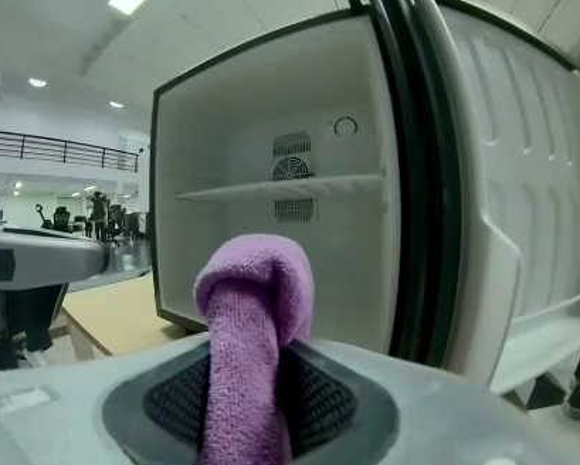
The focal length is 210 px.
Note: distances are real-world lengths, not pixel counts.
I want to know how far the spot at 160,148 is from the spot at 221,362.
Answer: Around 38.8 cm.
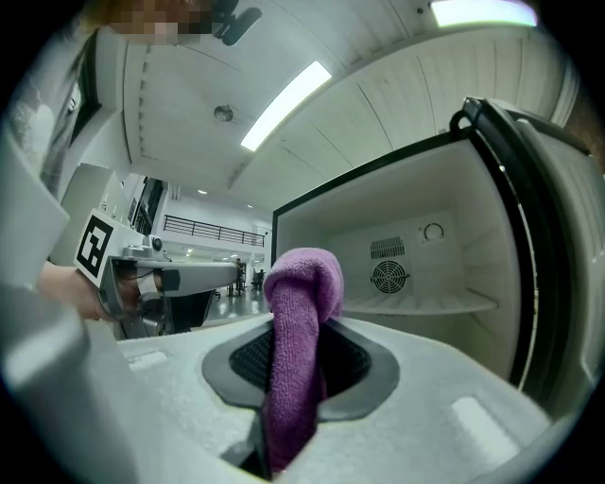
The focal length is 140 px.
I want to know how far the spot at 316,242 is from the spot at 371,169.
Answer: Around 25.3 cm.
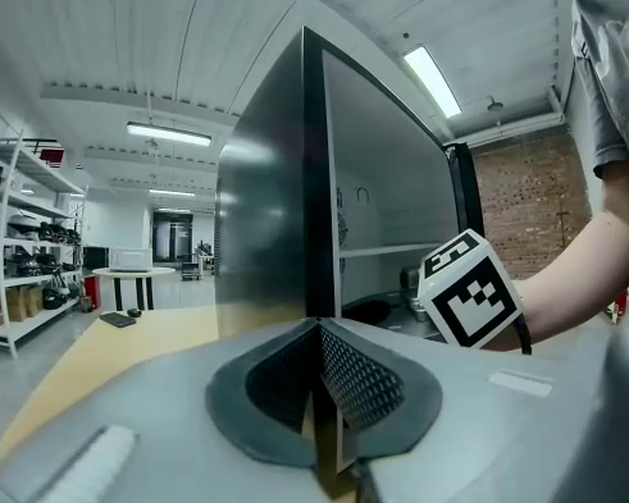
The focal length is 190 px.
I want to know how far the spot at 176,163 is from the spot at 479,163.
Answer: Around 546.5 cm.
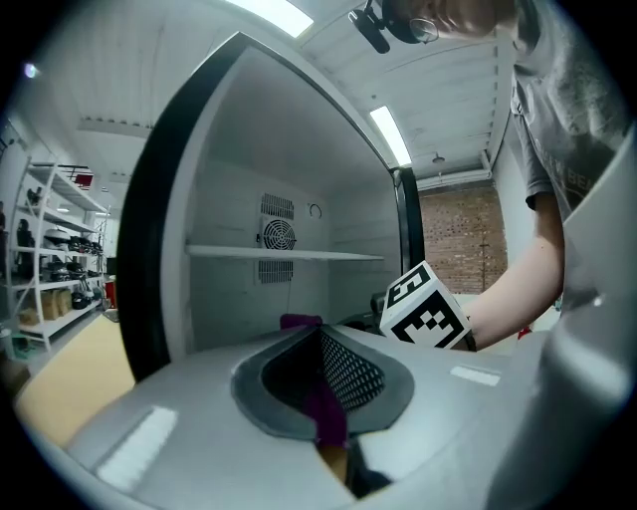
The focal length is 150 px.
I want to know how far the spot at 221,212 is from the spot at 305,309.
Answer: Around 29.2 cm.
